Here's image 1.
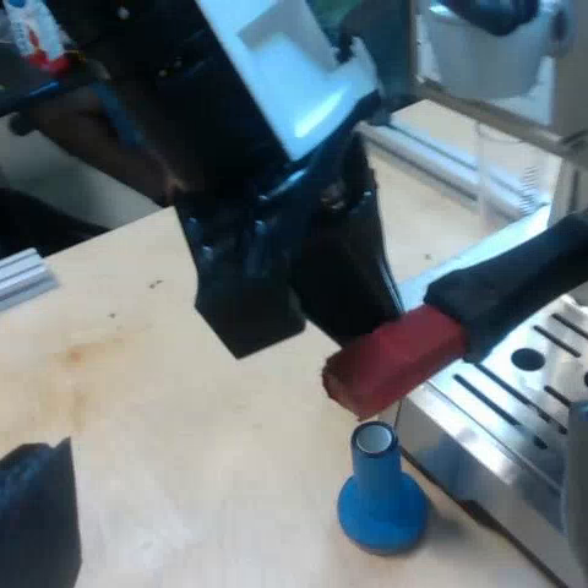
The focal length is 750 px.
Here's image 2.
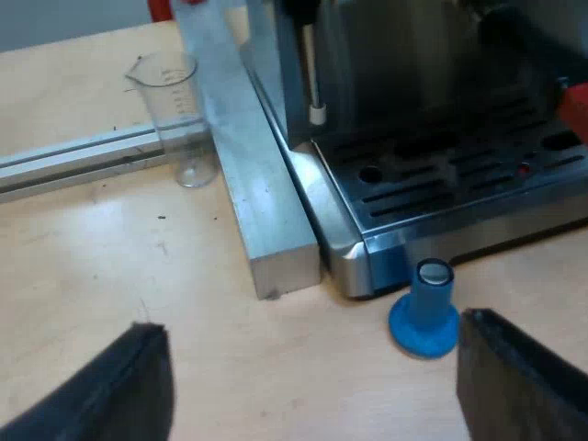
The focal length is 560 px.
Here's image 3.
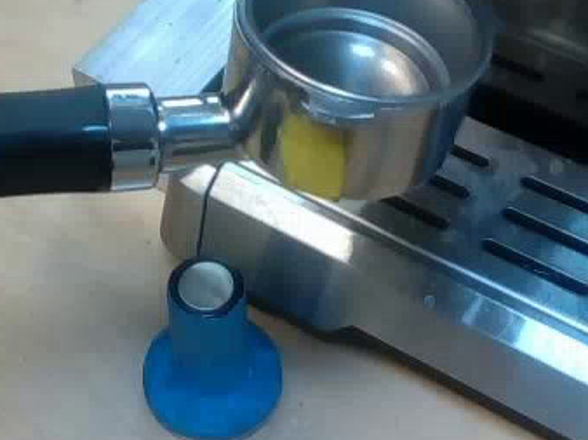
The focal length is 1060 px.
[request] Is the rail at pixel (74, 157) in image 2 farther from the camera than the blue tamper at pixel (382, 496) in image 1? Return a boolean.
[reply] true
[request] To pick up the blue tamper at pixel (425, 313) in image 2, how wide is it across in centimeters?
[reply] 4.6 centimeters
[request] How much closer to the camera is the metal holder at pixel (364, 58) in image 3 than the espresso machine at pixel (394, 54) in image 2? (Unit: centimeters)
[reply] 15.9 centimeters
